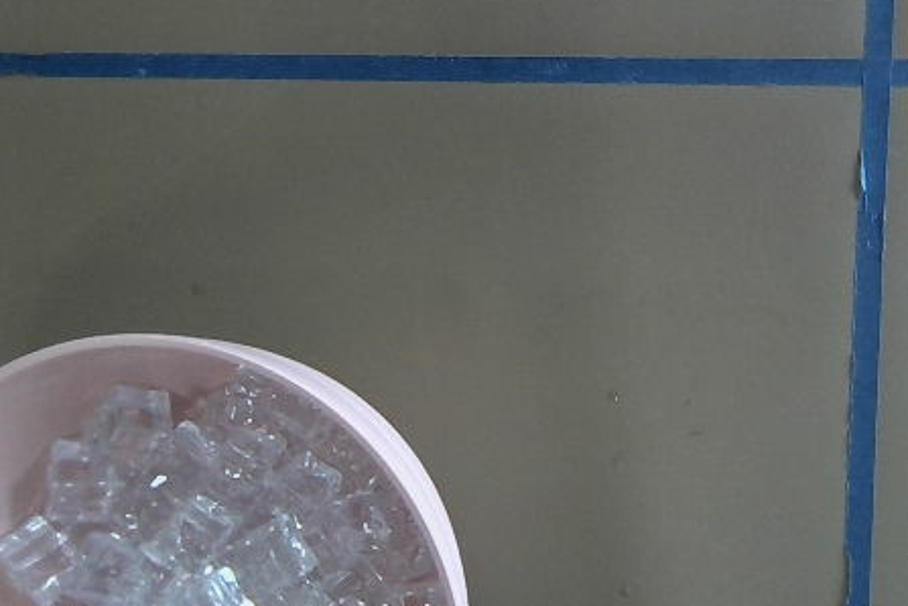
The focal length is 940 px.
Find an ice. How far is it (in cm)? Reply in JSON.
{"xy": [33, 556], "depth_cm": 34.5}
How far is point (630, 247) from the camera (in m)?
0.366
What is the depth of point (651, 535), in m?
0.369
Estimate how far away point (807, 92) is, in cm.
35.7
